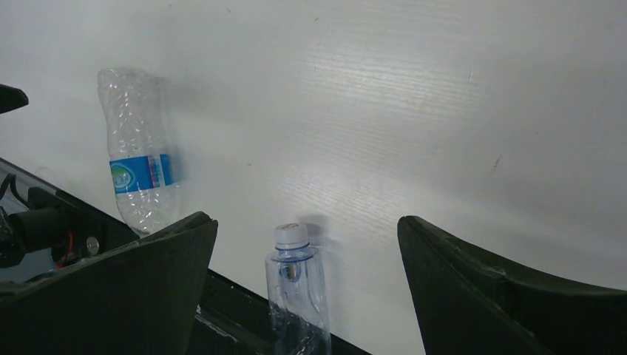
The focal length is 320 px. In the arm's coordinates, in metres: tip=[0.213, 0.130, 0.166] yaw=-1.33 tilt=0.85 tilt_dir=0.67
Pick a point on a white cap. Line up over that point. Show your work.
White cap: at (290, 238)
Where the gripper would land: (383, 177)
Offset right in the picture ~ -0.075 m
Offset up in the picture ~ -0.057 m
Picture right, in the arm's axes = (cos(yaw), sin(yaw)) = (cos(-1.33), sin(-1.33)) = (0.238, -0.971)
Picture up, in the arm's axes = (-sin(yaw), cos(yaw)) = (0.971, 0.238)
Move = offset right * picture right + offset up * picture up = -0.075 * (0.238, -0.971) + (-0.057) * (0.971, 0.238) = (-0.073, 0.059) m
New position = tip + move = (0.213, 0.130) + (-0.073, 0.059) = (0.140, 0.189) m
Length of the move = sqrt((-0.073)**2 + 0.059**2) = 0.094 m
Already lined up (within 0.02 m)? 0.094 >= 0.02, so no
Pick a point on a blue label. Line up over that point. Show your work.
Blue label: at (140, 173)
Where the gripper would land: (383, 177)
Offset right in the picture ~ -0.264 m
Offset up in the picture ~ -0.005 m
Picture right, in the arm's axes = (cos(yaw), sin(yaw)) = (cos(-1.33), sin(-1.33)) = (0.238, -0.971)
Picture up, in the arm's axes = (-sin(yaw), cos(yaw)) = (0.971, 0.238)
Move = offset right * picture right + offset up * picture up = -0.264 * (0.238, -0.971) + (-0.005) * (0.971, 0.238) = (-0.068, 0.255) m
New position = tip + move = (0.213, 0.130) + (-0.068, 0.255) = (0.145, 0.385) m
Length of the move = sqrt((-0.068)**2 + 0.255**2) = 0.264 m
Already lined up (within 0.02 m)? 0.264 >= 0.02, so no
